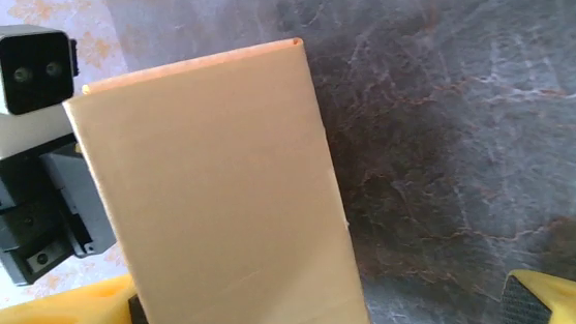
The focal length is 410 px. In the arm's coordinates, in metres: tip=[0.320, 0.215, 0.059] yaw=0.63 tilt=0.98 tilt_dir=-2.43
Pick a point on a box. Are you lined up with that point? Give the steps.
Box: at (229, 223)
Spot straight below the gripper: (336, 288)
Error right in the picture: about -0.009 m
Error up in the picture: about 0.023 m
Picture right, in the arm's axes = (cos(yaw), sin(yaw)) = (cos(0.63), sin(0.63)) = (0.808, 0.589)
Picture up, in the arm's axes = (-sin(yaw), cos(yaw)) = (-0.589, 0.808)
Move = error right * picture right + error up * picture up = -0.009 * (0.808, 0.589) + 0.023 * (-0.589, 0.808) = (-0.021, 0.013) m
New position = tip + move = (0.320, 0.215) + (-0.021, 0.013) = (0.299, 0.228) m
Length of the move = sqrt((-0.021)^2 + 0.013^2) = 0.025 m
Lined up (within 0.02 m)? 0.025 >= 0.02, so no
